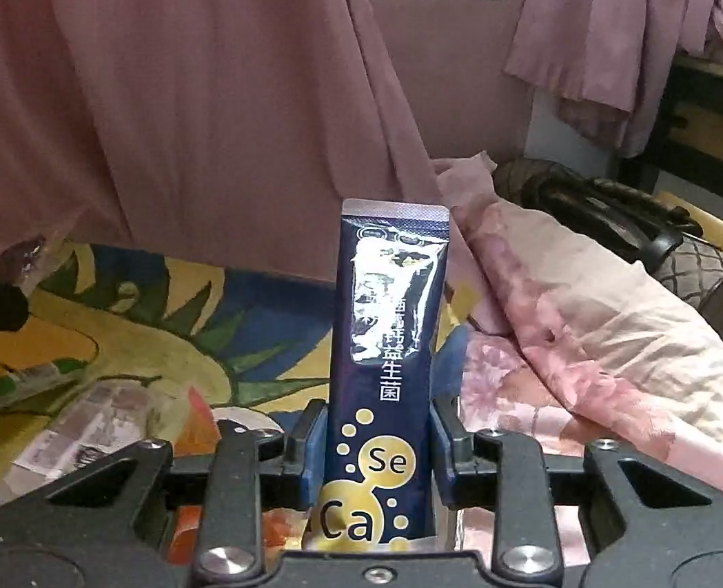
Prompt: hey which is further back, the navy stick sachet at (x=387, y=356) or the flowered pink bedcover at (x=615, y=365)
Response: the flowered pink bedcover

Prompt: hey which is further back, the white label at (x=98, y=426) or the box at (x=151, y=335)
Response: the box

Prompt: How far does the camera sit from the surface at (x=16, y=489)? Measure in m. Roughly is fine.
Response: 0.13 m

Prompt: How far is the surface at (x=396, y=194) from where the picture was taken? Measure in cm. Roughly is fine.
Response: 47 cm

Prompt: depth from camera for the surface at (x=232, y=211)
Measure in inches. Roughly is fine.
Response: 19 in

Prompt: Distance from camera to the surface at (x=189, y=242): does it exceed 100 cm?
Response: no

